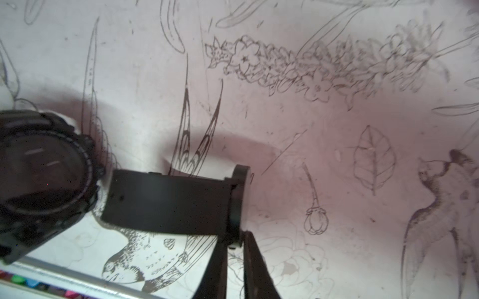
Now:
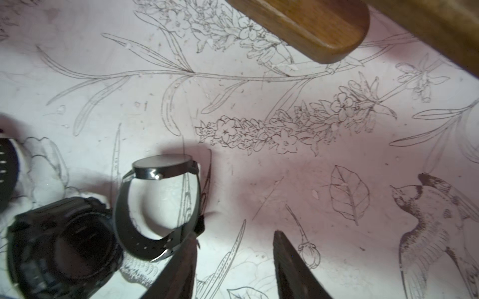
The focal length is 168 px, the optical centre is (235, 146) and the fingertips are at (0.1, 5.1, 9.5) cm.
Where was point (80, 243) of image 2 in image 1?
[33, 168]
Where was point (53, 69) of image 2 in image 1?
out of view
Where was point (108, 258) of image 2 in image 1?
[75, 194]
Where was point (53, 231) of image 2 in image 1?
out of view
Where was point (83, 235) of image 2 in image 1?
[38, 160]
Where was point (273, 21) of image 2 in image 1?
out of view
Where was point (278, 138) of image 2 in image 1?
[309, 80]
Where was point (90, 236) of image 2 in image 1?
[50, 163]
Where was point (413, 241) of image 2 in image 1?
[423, 218]
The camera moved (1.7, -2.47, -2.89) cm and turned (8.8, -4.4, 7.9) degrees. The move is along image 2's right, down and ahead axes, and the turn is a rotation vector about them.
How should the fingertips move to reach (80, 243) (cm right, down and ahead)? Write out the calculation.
Match in image 1: (33, 168)
Lens distortion: small, but non-square pixels can throw off triangulation
Depth by eye ≈ 10.9 cm
Right of the camera ≈ -10.0 cm
Down from the camera ≈ 5.9 cm
From the fingertips = (right, down, depth) - fingertips = (-10.0, 5.9, 10.9) - (0.1, 5.1, 9.5) = (-10.1, 0.8, 1.4) cm
Is that point where the fingertips would close? no
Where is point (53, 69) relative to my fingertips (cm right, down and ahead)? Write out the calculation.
Match in image 1: out of view, so can't triangulate
Depth by eye ≈ 14.3 cm
Right of the camera ≈ -15.5 cm
Down from the camera ≈ -6.1 cm
From the fingertips = (right, down, depth) - fingertips = (-15.5, -6.1, 14.3) - (0.1, 5.1, 9.5) = (-15.6, -11.2, 4.8) cm
Is that point where the fingertips would close? no
